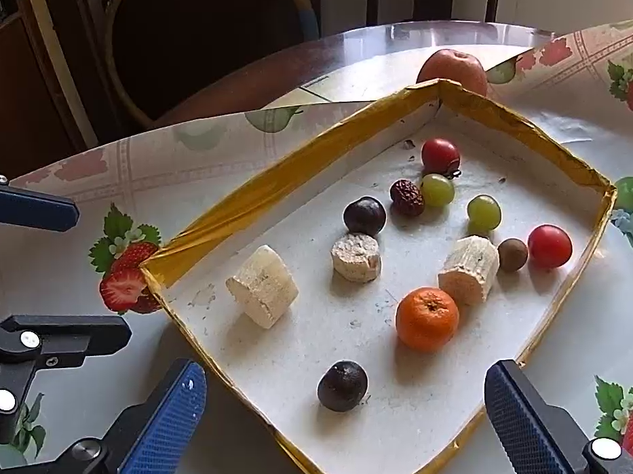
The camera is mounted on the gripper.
the small dark fruit at x=340, y=388, width
I need it in cm. A rough figure will do. approximately 2 centimetres
I'm curious how wide the small orange at x=427, y=315 is. I need it in cm. A rough figure will do. approximately 4 centimetres
Report the depth value at the small orange at x=427, y=315. I need it in cm. A rough figure will do. approximately 22 centimetres
How far is the small dark fruit at x=340, y=388 from where the picture was taken (cm)? A rough figure will do. approximately 20 centimetres
Give me the depth of the tray. I need it in cm. A rough figure will do. approximately 20 centimetres
